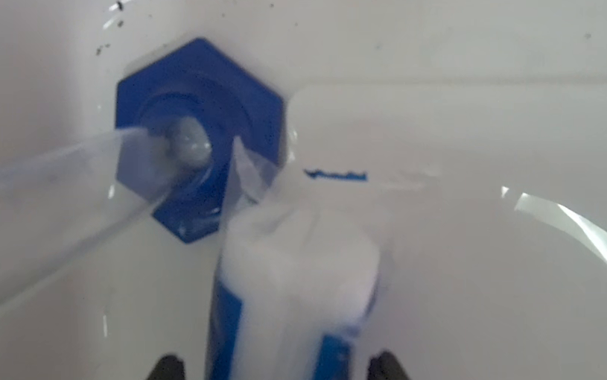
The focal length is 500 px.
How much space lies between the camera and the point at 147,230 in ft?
0.408

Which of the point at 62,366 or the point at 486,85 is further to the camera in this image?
the point at 62,366

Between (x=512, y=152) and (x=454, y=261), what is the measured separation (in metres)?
0.025

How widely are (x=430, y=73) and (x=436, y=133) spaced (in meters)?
0.012

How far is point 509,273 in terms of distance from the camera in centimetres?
11.3

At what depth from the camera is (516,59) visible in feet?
0.327

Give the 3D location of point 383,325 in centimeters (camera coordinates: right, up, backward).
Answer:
(1.7, -2.7, -12.1)

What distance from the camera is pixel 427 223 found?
0.370 ft

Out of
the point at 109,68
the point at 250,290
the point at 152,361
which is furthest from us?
the point at 152,361

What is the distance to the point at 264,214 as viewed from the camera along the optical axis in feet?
0.315

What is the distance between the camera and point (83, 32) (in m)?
0.113

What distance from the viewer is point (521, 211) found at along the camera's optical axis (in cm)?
10.9

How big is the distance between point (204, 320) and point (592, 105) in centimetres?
9.7

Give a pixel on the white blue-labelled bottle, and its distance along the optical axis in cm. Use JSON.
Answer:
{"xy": [287, 269], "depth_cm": 8.9}

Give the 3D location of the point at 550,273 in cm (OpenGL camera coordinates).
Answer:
(5.1, -1.5, -11.2)

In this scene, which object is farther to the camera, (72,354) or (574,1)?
(72,354)

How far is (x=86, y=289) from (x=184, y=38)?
6.7 cm

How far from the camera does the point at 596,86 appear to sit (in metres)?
0.099
